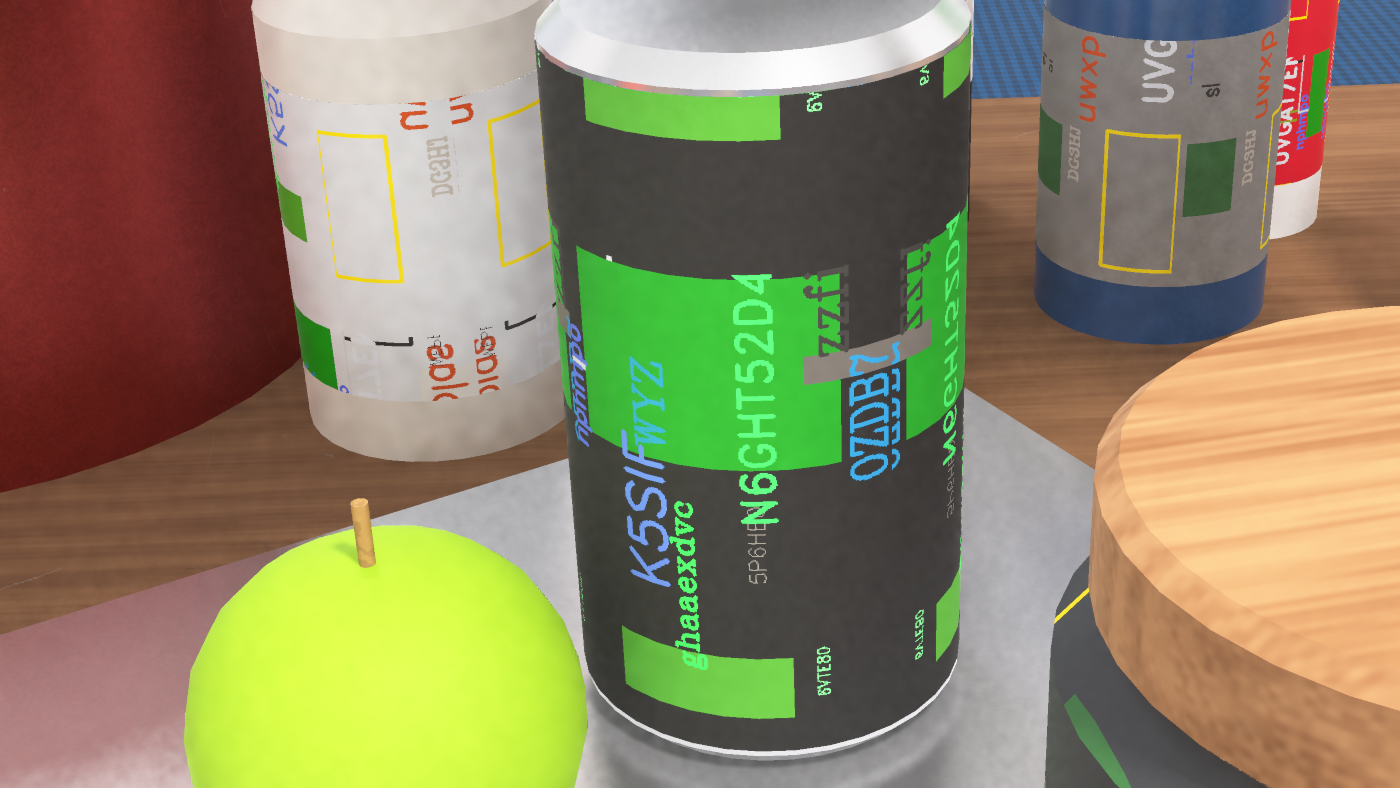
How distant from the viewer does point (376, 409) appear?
45.3 centimetres

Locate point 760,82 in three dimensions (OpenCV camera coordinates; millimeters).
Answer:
(8, -43, 286)

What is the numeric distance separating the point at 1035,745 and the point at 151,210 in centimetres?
22.5

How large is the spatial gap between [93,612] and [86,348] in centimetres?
7.8

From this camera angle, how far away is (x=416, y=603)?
0.293 m

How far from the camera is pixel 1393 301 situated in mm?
508

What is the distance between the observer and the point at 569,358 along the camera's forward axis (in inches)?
12.91

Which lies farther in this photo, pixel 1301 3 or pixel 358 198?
pixel 1301 3

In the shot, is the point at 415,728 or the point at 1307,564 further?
the point at 415,728

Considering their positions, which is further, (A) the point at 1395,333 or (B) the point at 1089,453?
(B) the point at 1089,453

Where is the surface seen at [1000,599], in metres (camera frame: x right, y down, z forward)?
(0.056, 0.038, 0.384)

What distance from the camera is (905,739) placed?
347 millimetres

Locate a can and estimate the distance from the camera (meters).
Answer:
(762,357), 0.305 meters

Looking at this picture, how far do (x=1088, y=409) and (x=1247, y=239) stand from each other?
6.1 cm

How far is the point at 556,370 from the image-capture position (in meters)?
0.464

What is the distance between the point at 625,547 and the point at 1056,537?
108mm

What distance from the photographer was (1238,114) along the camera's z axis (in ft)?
1.537

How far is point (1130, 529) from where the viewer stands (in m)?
0.171
